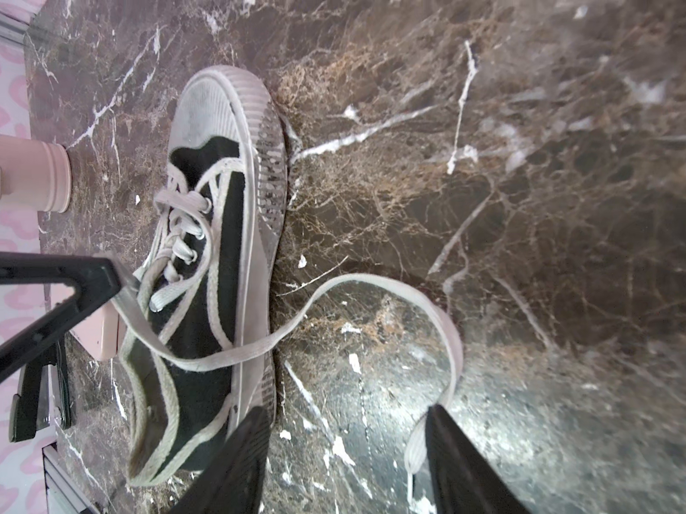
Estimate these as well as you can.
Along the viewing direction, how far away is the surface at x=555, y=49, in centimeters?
Around 11.5 centimeters

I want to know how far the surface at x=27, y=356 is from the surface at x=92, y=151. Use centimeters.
Around 35.7 centimeters

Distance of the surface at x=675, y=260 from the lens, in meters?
Around 0.100 meters

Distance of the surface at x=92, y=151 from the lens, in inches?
Around 14.3 inches

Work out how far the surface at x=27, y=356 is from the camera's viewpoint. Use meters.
Around 0.110 meters

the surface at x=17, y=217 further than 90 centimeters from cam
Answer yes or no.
No

